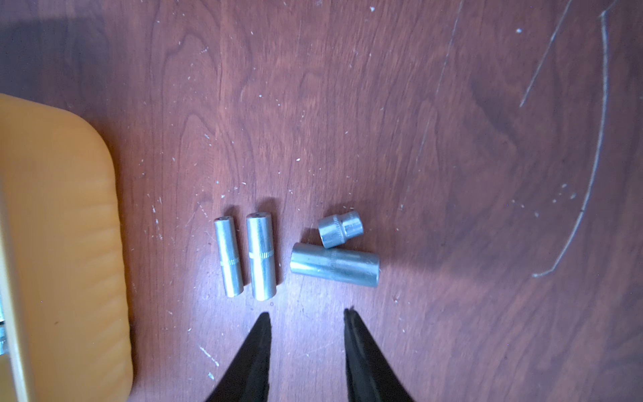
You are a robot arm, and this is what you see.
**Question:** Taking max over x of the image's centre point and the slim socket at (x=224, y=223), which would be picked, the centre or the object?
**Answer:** The centre.

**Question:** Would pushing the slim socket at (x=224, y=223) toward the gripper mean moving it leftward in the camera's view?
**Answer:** No.

